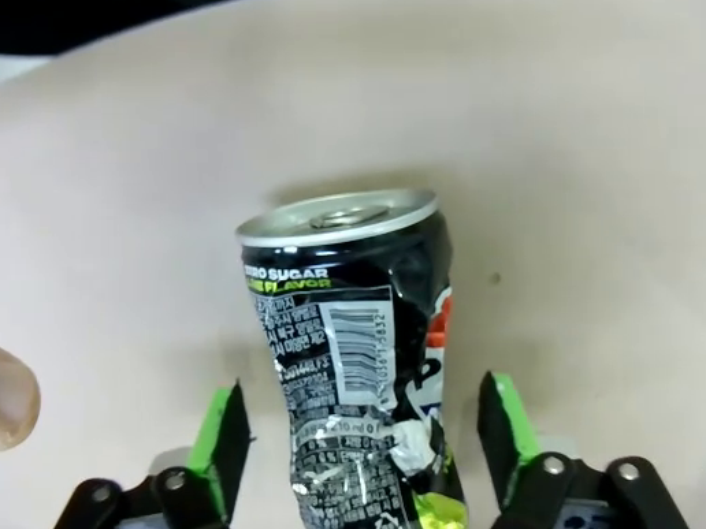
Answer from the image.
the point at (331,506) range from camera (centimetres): 12.1
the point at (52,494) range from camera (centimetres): 17.8
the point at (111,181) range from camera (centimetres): 14.2
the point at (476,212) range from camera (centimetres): 14.3
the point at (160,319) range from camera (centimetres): 15.4
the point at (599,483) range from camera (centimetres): 9.5
